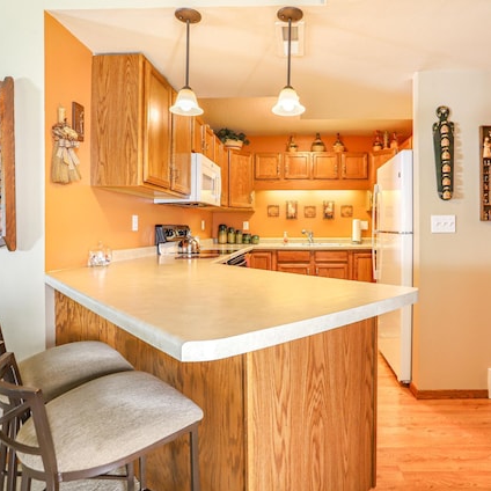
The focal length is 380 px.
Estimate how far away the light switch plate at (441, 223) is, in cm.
259.0
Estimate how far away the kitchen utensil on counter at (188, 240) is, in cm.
329.7
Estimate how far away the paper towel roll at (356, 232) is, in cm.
493.8
